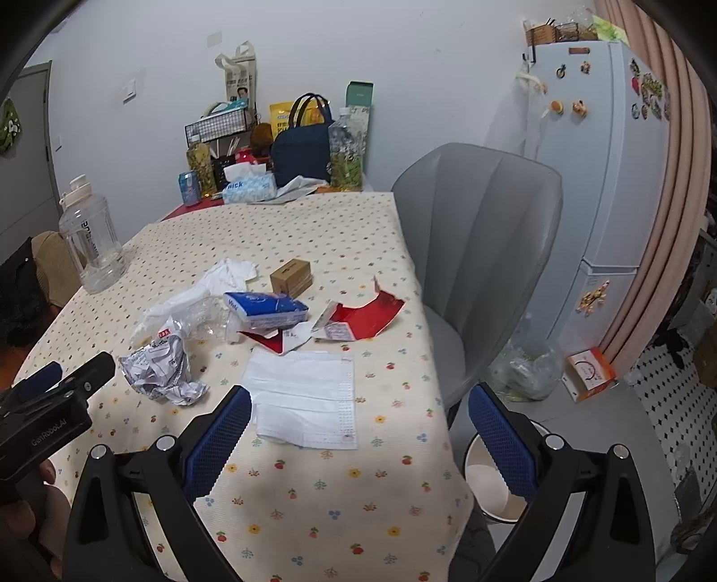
Q: depth of the spot at (312, 136)
[centimetres]
A: 65.1 centimeters
Q: Check: the blue Vinda tissue pack @ (269, 309) nearer than 10 centimeters to camera? Reply YES or NO.
A: NO
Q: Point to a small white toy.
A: I can't see the small white toy here.
Q: How far is the spot at (295, 424) from me, looking through this camera, in centimetres?
A: 18.8 centimeters
Q: Point to the small brown box.
A: (291, 276)
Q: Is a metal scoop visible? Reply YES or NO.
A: NO
